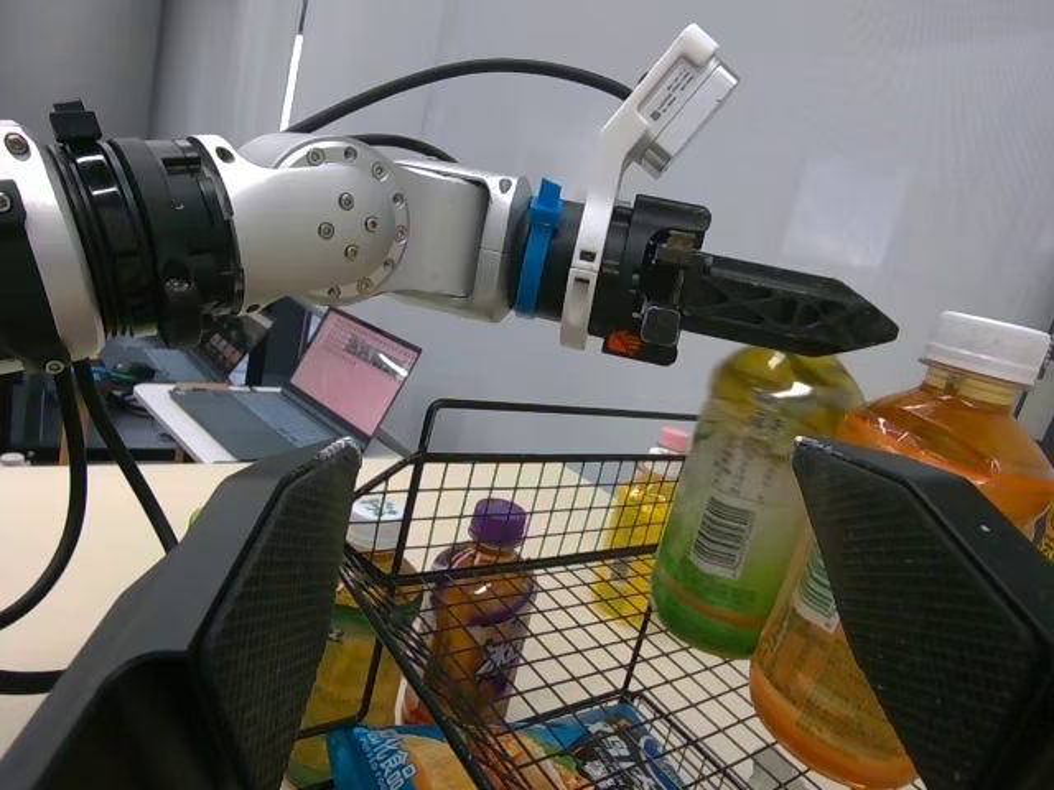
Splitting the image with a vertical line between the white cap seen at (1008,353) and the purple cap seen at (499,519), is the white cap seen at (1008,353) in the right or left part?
right
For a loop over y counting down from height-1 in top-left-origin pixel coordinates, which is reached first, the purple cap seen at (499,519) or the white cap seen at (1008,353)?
the purple cap
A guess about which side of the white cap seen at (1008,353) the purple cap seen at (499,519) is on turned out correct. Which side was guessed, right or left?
left
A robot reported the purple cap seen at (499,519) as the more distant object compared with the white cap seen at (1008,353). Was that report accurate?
yes
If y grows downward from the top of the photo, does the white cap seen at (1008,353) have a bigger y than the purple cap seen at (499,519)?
no
